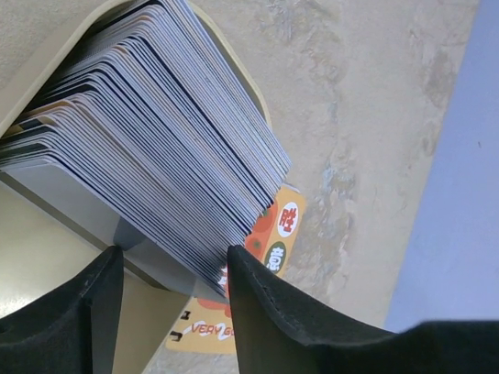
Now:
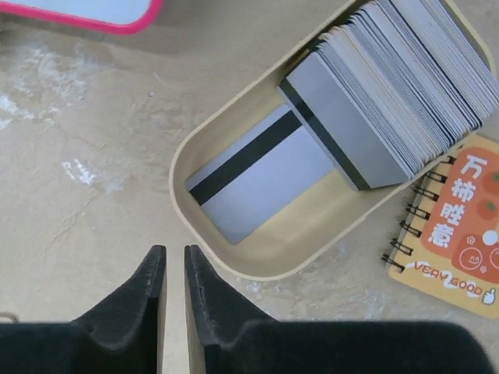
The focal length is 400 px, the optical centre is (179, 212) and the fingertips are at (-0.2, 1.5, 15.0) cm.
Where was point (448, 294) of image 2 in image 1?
[220, 346]
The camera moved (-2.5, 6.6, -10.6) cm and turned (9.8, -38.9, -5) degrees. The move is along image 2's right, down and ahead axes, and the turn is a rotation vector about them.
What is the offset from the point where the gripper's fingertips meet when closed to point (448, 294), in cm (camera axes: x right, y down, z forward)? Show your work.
In image 1: (220, 346)
Lens distortion: small
With the camera's turn undone = (220, 346) rotated by (-9.8, 38.9, 5) degrees = (575, 527)
Disparity in y = 527 - 294 = 233 px
Pixels from centre = 527 - 212 = 315 px
Depth = (focal length × move down - pixels from centre × move ahead) / disparity = (400 × 6.6 - 315 × (-10.6)) / 233 = (2640 - (-3339)) / 233 = 5979 / 233 = 25.7 cm
Right of the camera ≈ 17.5 cm
Down from the camera ≈ 5.4 cm
From the fingertips = (right, down, depth) - fingertips = (17.5, 5.4, 25.7) - (-0.2, 1.5, 15.0) = (17.7, 3.9, 10.7) cm
Would the fingertips close on that exact spot? no
